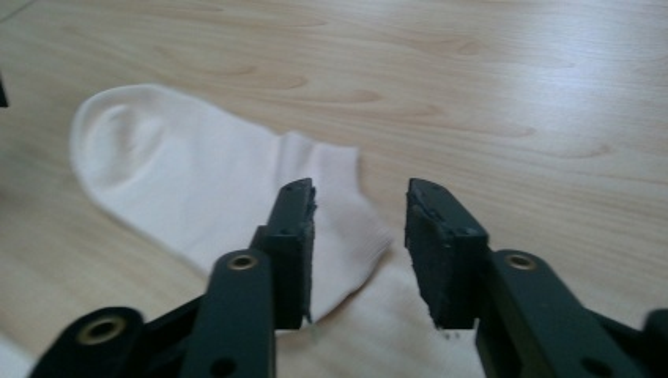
For this image, determine the depth of pixel 463,251. (Unit: mm)
71 millimetres.

Tell me the distance between the camera and pixel 590,197. (Unit: mm)
147 millimetres.

distance from camera to pixel 416,136 (mm)?
180 millimetres.

Estimate the depth separation of pixel 41,115 relative to pixel 284,314. (Unit: mm)
166 millimetres.

Roughly how much farther back than pixel 298,260 is pixel 478,145 (mm)?
96 millimetres.

How far apart are pixel 298,260 and pixel 590,197 in real space, point to point (mm)?
140 millimetres.

